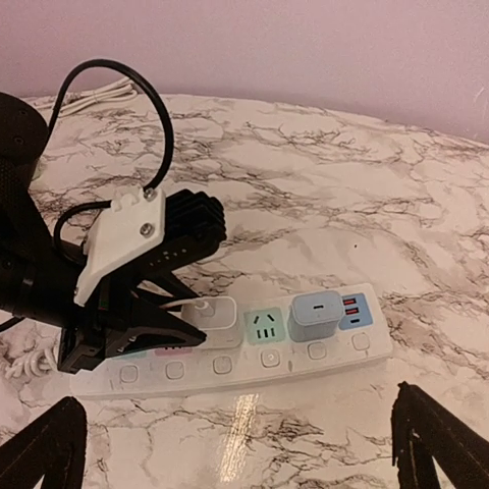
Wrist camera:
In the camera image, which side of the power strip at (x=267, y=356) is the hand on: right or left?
left

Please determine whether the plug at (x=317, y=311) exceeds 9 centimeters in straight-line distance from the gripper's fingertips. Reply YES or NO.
YES

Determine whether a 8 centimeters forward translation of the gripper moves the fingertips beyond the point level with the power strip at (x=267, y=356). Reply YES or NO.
NO

